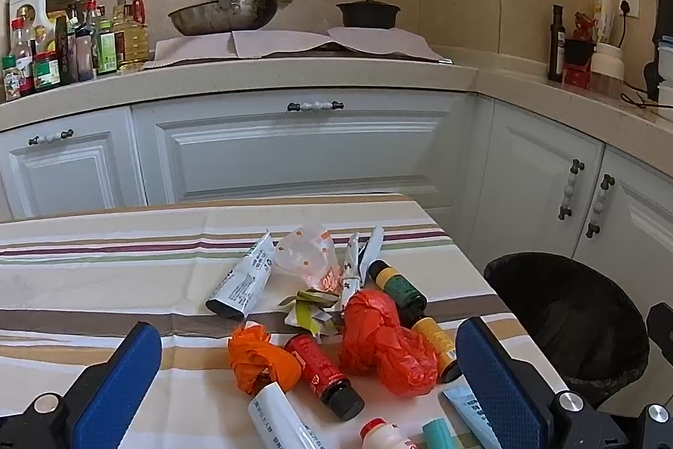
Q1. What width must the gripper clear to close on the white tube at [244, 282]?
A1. 0.034 m.

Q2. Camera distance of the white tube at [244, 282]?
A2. 0.311 m.

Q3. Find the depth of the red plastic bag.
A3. 0.227 m.

